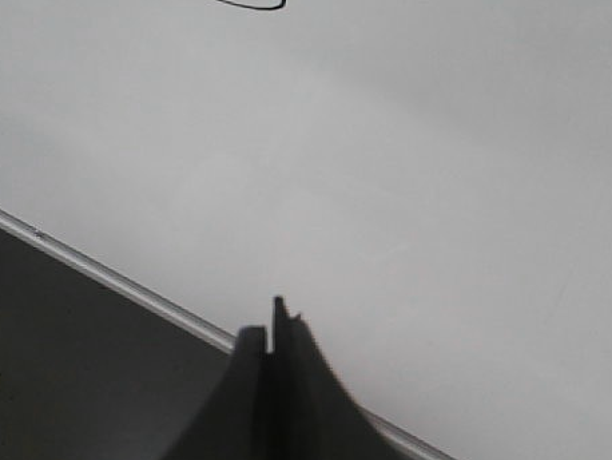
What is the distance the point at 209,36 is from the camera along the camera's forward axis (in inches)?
15.29

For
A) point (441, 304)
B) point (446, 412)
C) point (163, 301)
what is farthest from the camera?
point (163, 301)

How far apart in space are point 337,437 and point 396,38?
30.1 cm

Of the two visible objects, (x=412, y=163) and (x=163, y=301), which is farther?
(x=163, y=301)

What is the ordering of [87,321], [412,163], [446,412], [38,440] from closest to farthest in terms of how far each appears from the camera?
[412,163], [446,412], [38,440], [87,321]

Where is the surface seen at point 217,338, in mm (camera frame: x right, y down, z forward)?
(-66, 81, 492)

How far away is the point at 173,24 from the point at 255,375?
341mm

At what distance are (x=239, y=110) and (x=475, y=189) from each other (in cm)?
14.7

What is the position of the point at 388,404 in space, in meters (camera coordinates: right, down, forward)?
(0.056, 0.120, 0.467)

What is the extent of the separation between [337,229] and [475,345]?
110mm

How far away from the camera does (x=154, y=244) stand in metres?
0.480

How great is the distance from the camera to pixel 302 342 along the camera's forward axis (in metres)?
0.105

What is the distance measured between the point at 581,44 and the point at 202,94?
0.706 ft

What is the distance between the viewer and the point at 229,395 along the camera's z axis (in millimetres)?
89

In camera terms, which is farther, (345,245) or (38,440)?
(38,440)

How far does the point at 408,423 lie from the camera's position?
1.533 ft

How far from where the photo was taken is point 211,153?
425 millimetres

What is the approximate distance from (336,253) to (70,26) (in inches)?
9.04

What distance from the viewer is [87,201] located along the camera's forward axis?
1.592 ft

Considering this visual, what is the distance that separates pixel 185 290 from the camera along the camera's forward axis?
0.490 m

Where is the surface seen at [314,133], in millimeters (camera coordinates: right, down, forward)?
(5, -58, 392)

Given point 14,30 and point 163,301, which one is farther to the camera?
point 163,301

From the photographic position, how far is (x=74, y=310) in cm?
120.2
